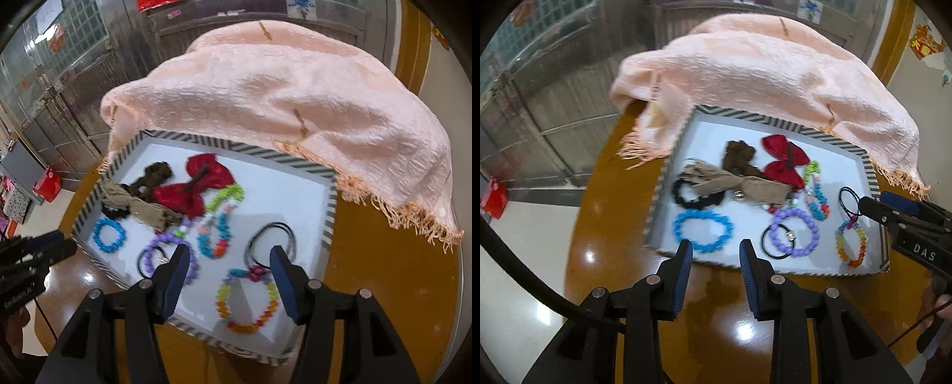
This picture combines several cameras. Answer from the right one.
Relative to the camera, the black scrunchie at (684,196) sits at a depth of 9 inches.
Measured in 3D, the distance from the glossy brown round table at (717,311) to the dark brown scrunchie at (738,154) is 8 inches.
The peach fringed cloth at (762,77) appears at a camera distance of 10 inches.
Measured from the camera, the red bow at (784,160) is 10 inches away.
Seen from the camera, the tan fabric bow at (732,184) lies at a depth of 8 inches.
